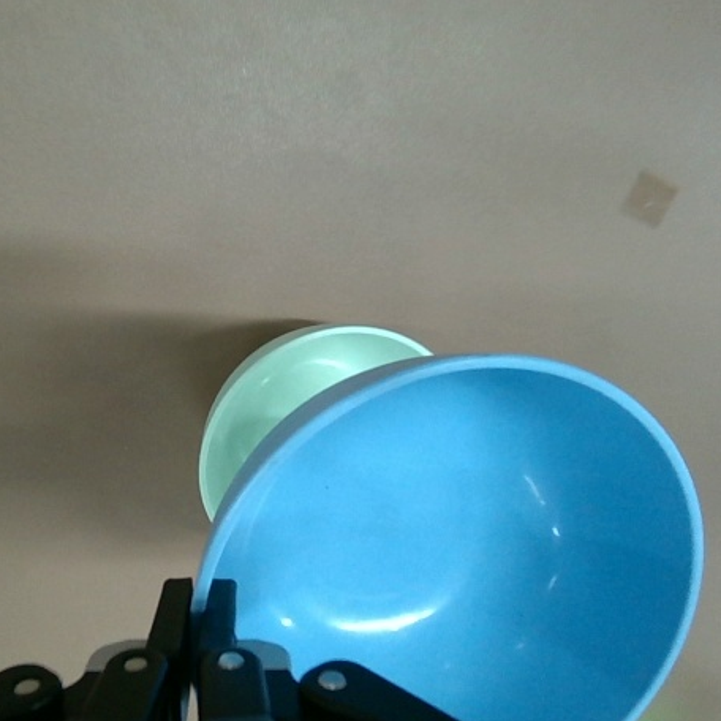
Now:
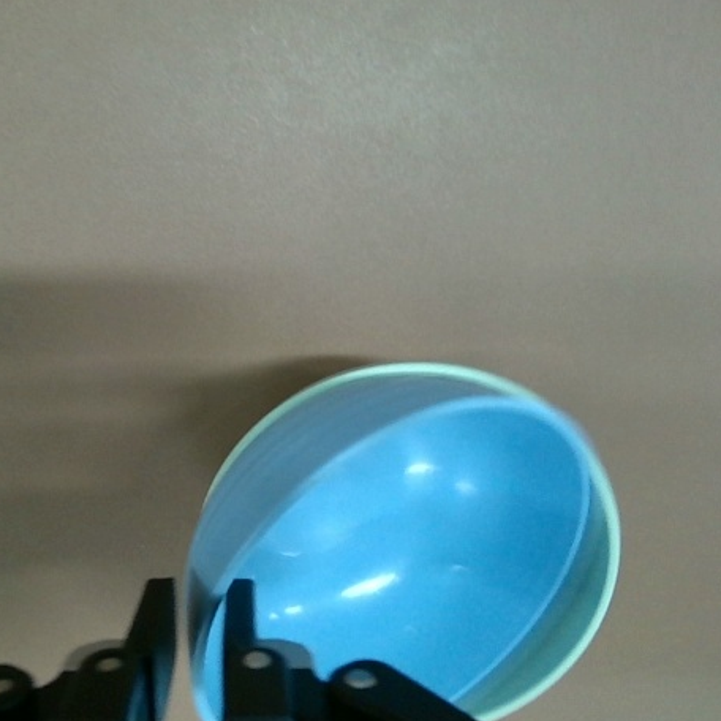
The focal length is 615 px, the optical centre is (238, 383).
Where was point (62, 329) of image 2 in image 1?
[84, 276]
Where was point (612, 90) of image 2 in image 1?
[484, 142]
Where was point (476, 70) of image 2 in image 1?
[395, 118]
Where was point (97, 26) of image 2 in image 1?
[133, 57]
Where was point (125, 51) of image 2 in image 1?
[152, 77]
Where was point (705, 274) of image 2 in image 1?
[539, 275]
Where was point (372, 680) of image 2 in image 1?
on the gripper
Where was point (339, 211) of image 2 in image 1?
[293, 207]
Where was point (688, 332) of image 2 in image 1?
[526, 316]
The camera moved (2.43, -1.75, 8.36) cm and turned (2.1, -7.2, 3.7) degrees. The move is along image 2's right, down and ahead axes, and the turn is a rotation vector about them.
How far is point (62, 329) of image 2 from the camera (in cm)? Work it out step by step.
Same point in image 1: (84, 276)
Lens distortion: small
With the camera's turn undone = (84, 276) rotated by (-2.1, 7.2, -3.7) degrees = (159, 309)
Disparity in x = 159 - 62 = 97 px
Pixels from centre = 159 - 238 = -79 px
Depth = (focal length × move right - pixels from centre × move ahead) / disparity = (615 × 2.43 - (-79) × 8.36) / 97 = (1494.45 - (-660.44)) / 97 = 2154.89 / 97 = 22.2 cm
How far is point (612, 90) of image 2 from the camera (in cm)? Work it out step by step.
Same point in image 1: (484, 142)
Lens distortion: small
With the camera's turn undone = (484, 142) rotated by (-2.1, 7.2, -3.7) degrees = (558, 136)
Disparity in x = 558 - 612 = -54 px
Pixels from centre = 558 - 238 = 320 px
Depth = (focal length × move right - pixels from centre × move ahead) / disparity = (615 × 2.43 - 320 × 8.36) / (-54) = (1494.45 - 2675.2) / (-54) = -1180.75 / (-54) = 21.9 cm
